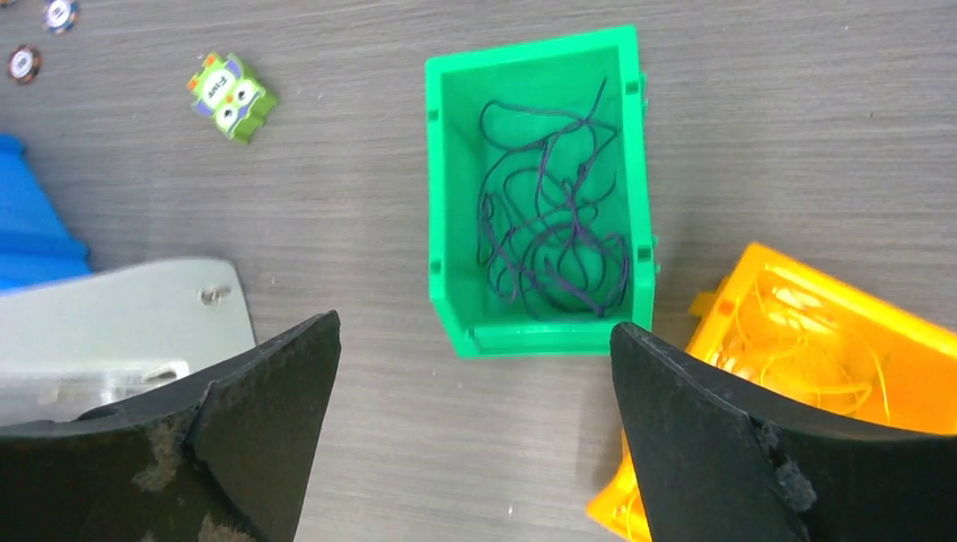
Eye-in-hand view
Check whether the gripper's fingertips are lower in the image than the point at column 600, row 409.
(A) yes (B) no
(B) no
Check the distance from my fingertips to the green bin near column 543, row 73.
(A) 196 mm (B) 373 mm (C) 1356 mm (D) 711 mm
(A) 196 mm
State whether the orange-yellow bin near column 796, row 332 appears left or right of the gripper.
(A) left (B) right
(B) right
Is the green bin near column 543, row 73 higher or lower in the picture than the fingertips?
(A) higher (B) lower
(A) higher
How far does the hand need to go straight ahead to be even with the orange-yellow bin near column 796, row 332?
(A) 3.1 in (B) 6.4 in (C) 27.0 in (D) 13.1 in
(A) 3.1 in
